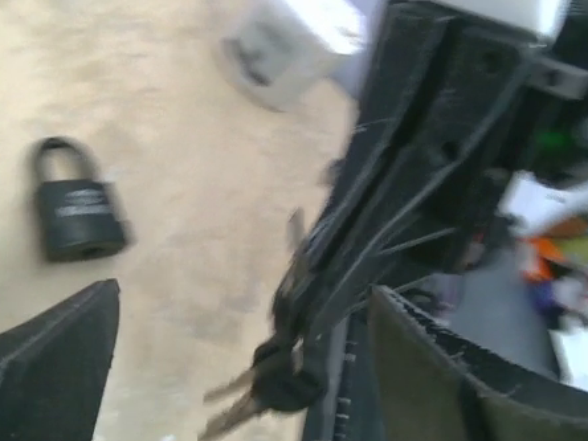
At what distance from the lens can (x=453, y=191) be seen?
203mm

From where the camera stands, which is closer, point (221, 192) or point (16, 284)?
point (16, 284)

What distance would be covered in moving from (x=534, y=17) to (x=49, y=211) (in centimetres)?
27.4

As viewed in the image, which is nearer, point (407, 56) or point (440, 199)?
point (407, 56)

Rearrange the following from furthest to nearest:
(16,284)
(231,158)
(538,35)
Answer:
1. (231,158)
2. (16,284)
3. (538,35)

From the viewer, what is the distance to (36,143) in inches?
13.65

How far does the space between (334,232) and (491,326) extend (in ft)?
1.992

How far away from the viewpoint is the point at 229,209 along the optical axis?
0.458m

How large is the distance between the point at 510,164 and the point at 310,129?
42.4 cm

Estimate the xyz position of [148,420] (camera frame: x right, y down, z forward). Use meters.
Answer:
(-0.092, 0.127, 0.324)

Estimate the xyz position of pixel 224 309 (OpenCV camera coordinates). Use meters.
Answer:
(-0.055, 0.070, 0.407)

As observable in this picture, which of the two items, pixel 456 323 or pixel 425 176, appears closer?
pixel 425 176

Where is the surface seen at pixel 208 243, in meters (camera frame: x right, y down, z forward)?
(-0.071, 0.018, 0.424)

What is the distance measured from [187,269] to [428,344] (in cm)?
31.7

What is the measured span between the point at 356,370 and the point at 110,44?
14.40 inches

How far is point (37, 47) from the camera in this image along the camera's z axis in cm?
38.1

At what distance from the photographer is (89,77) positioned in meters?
0.406

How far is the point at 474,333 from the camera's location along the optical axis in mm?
673

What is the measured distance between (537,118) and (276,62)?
36.2cm

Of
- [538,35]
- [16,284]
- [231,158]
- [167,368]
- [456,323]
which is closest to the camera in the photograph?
[538,35]

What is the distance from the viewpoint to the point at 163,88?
0.463 meters

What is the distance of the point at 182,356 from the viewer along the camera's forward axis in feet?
1.183

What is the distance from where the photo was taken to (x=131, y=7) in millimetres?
478
